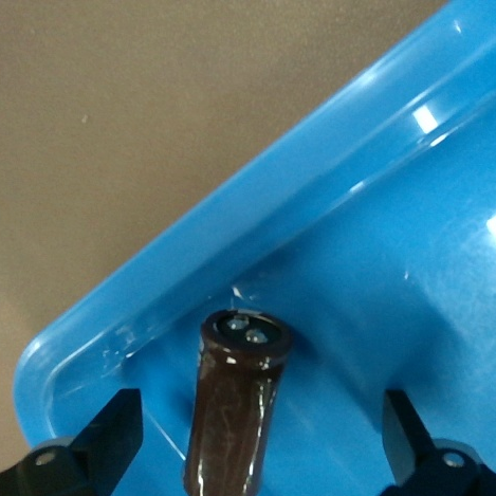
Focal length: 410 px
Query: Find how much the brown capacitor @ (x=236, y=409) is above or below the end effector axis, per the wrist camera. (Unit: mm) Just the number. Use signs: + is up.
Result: 20
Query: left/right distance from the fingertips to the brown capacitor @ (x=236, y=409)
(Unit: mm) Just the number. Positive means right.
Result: -5
